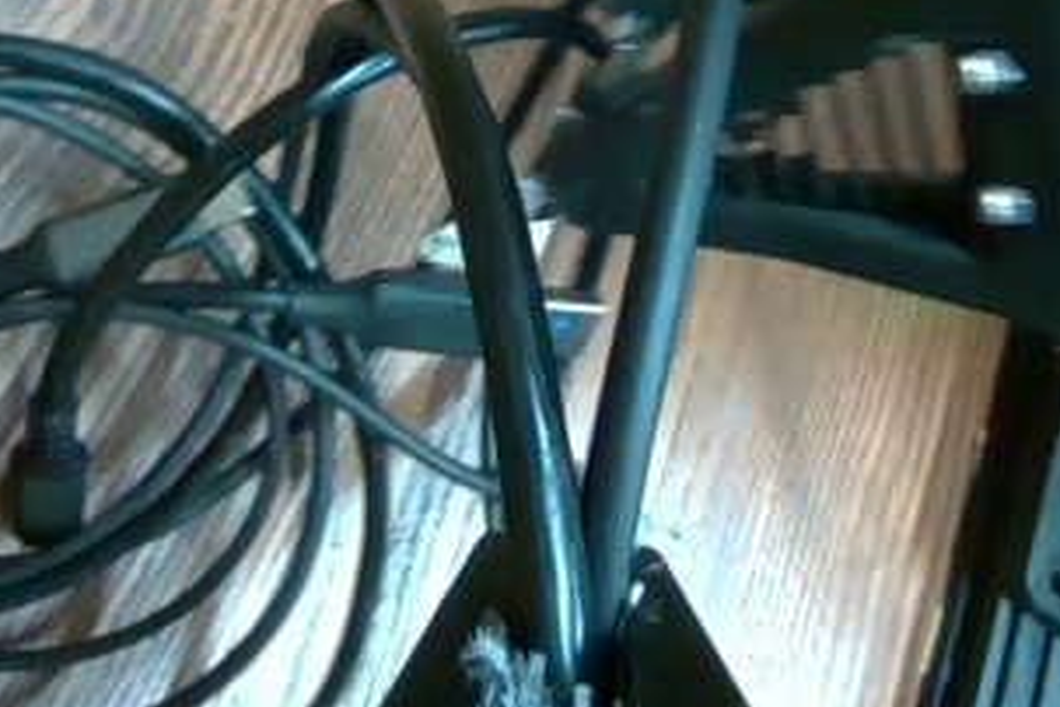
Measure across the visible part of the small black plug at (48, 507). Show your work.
Physical span ≈ 2.0 cm
Opposite edges: (48, 435), (48, 547)
Span in the image = 547 − 435 = 112 px
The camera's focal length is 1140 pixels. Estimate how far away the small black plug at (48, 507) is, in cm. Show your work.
Distance = focal length × physical span / span in the image = 1140 × 2.0 / 112 = 20.4 cm
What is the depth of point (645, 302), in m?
0.094
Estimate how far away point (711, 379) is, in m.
0.299
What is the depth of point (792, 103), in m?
0.157
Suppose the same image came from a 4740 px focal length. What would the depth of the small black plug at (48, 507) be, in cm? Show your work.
Distance = focal length × physical span / span in the image = 4740 × 2.0 / 112 = 84.6 cm
